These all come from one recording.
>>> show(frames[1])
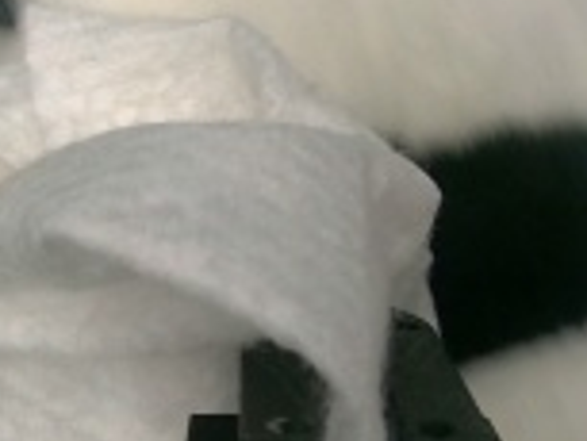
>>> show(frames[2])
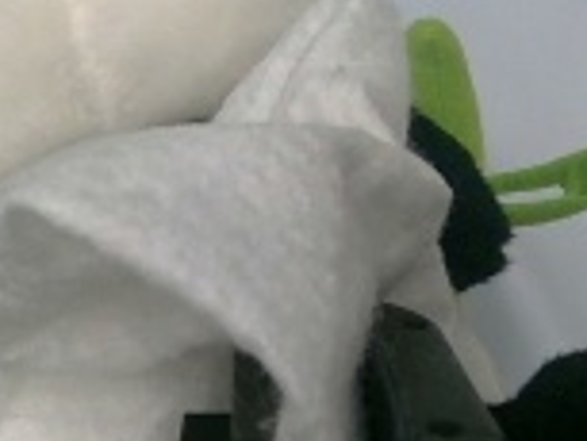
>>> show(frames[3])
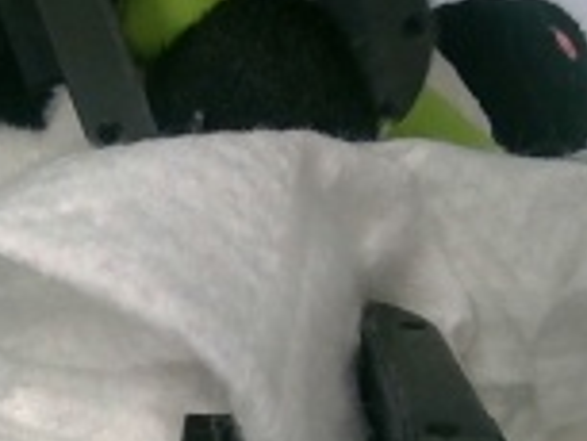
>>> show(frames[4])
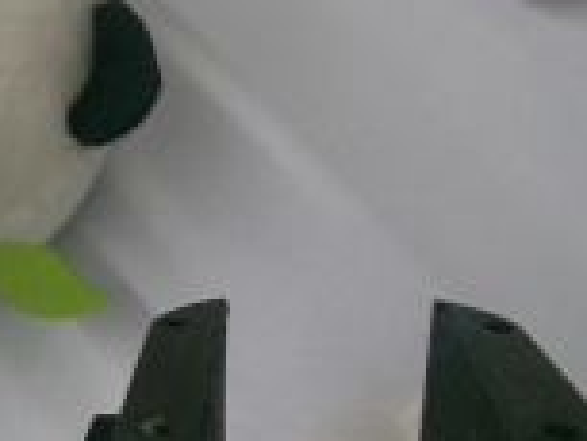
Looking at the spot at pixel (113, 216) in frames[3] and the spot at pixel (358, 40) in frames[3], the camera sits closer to the spot at pixel (113, 216) in frames[3].
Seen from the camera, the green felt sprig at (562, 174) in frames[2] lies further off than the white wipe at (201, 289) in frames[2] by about 8.2 in.
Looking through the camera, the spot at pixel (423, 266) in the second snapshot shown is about 4.7 in away.
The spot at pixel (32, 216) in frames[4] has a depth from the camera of 8.0 in.
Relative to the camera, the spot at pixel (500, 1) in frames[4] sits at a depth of 10.9 in.
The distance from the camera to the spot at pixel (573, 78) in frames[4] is 10.3 in.
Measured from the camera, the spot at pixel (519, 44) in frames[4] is 10.6 in away.
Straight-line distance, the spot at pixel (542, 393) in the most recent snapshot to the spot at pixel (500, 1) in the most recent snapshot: 8.6 in.
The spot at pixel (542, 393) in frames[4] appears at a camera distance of 3.2 in.
